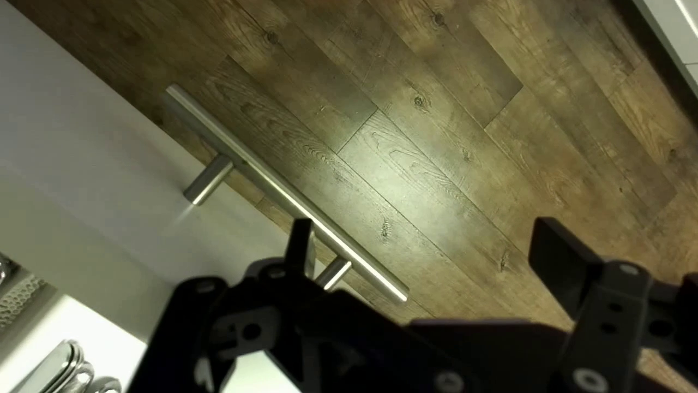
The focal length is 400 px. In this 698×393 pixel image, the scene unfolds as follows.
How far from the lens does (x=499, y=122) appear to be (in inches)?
40.76

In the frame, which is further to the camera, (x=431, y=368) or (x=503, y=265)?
(x=503, y=265)

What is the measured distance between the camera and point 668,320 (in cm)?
11.3

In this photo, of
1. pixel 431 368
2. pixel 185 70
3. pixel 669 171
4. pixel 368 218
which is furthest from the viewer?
pixel 669 171

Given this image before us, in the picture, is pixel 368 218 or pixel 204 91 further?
pixel 368 218

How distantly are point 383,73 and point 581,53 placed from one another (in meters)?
0.532

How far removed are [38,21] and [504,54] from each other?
102.5 cm

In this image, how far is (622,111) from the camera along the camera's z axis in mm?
1096

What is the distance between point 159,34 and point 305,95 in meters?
0.329

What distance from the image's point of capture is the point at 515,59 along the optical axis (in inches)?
39.58

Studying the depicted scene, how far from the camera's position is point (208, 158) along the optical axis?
91.9cm

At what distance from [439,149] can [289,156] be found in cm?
37.9

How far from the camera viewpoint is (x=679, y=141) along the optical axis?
1.153m

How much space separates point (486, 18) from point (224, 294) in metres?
1.041

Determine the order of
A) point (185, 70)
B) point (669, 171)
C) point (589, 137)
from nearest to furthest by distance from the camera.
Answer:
point (185, 70) < point (589, 137) < point (669, 171)

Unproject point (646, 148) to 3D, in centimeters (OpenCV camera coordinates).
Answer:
(83.8, -14.0, 113.7)

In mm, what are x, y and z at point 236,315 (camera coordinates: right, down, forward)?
(-31, 32, 110)

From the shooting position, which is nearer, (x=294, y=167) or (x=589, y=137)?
(x=294, y=167)

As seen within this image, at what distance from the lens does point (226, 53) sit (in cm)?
87.9

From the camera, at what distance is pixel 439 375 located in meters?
0.071

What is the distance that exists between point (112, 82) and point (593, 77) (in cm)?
116.8

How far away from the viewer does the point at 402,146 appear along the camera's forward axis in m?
1.001

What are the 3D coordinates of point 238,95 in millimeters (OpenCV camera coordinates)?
(-255, -231, 903)
